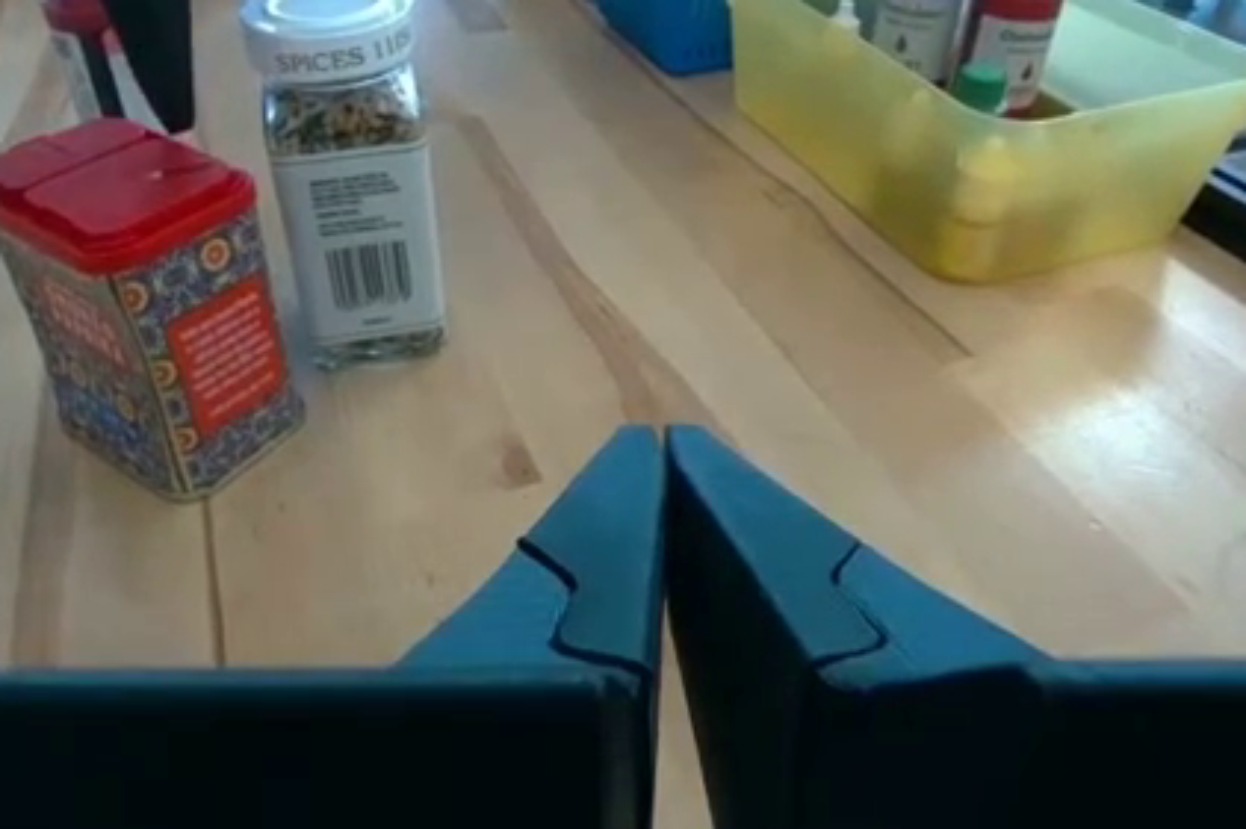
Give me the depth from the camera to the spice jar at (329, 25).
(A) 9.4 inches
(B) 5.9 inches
A
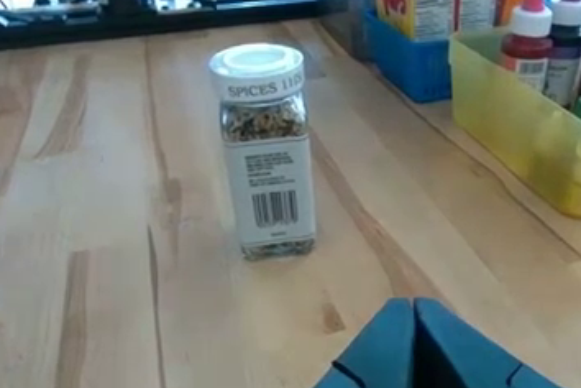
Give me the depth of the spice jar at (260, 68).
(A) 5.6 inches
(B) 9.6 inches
B
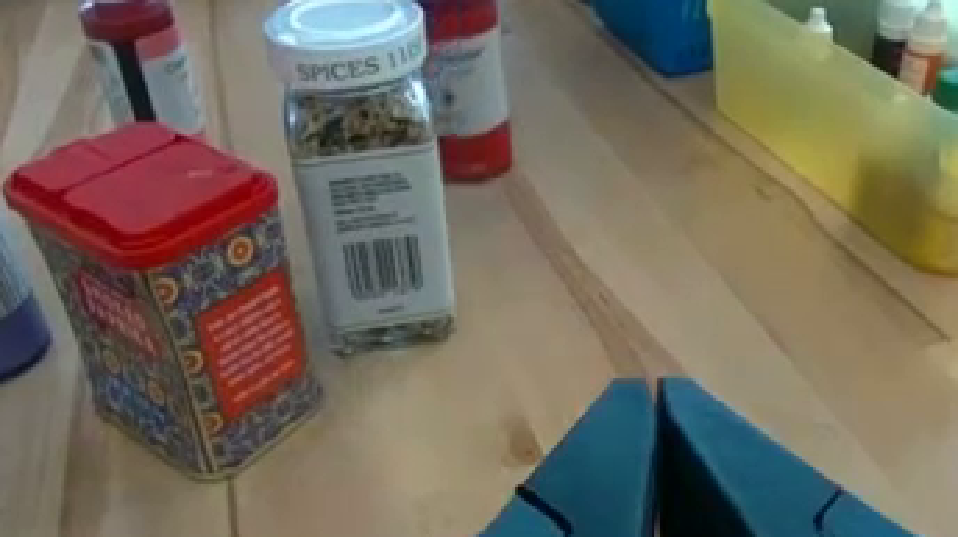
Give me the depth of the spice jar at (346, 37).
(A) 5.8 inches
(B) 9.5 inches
B
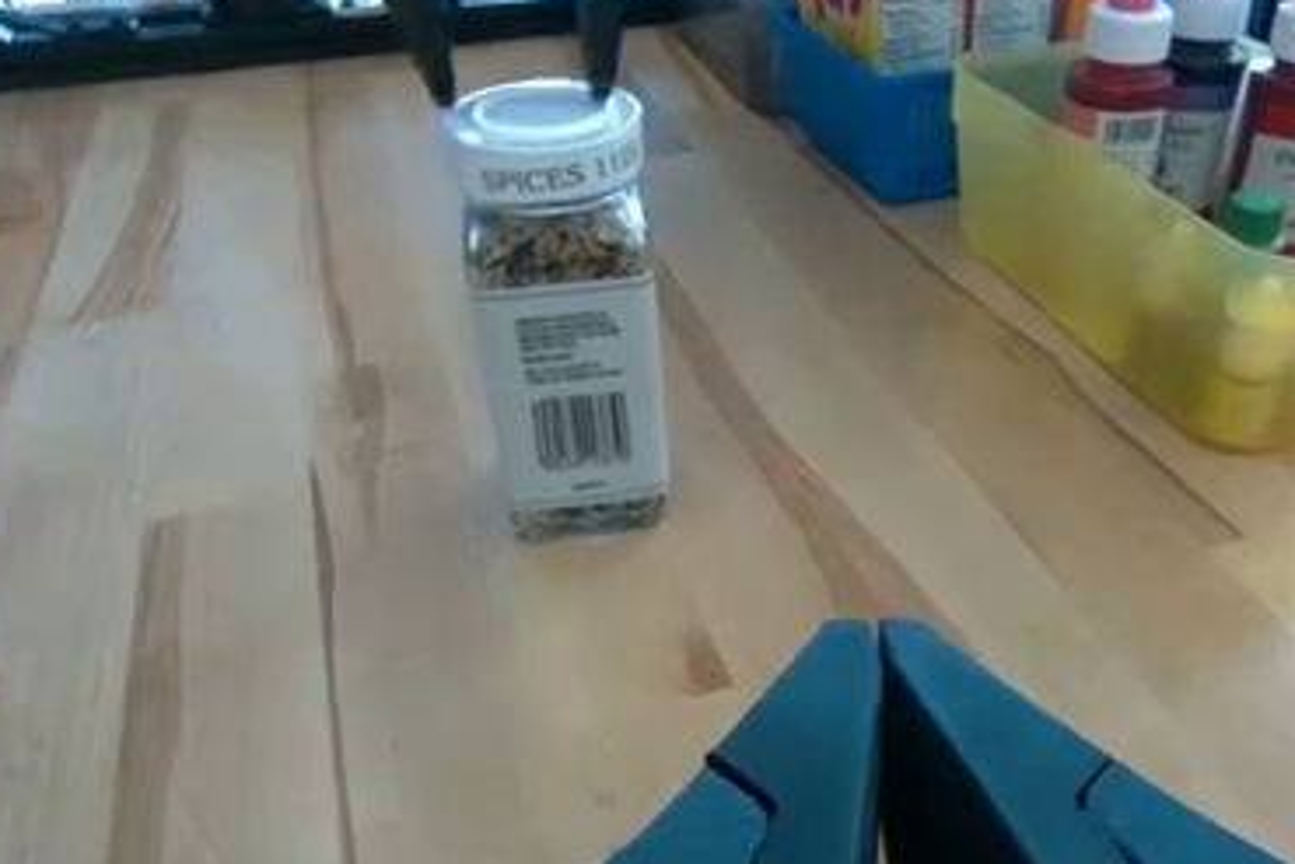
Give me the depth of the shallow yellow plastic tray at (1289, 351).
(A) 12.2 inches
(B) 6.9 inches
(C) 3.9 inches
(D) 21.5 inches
A
